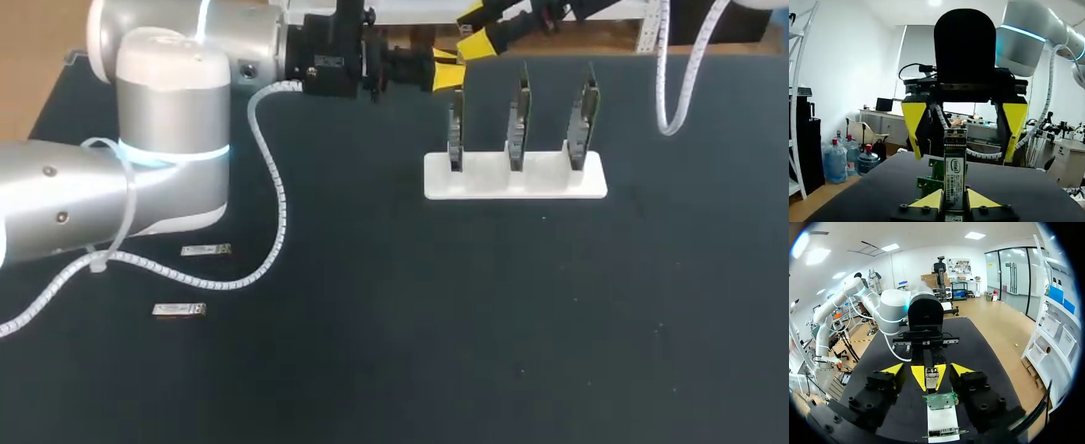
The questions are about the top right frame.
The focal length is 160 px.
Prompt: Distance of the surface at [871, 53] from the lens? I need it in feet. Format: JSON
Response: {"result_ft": 9}

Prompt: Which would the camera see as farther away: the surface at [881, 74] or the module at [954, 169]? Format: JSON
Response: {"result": "surface at [881, 74]"}

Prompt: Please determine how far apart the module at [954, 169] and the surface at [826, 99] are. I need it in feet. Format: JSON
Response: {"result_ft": 8}

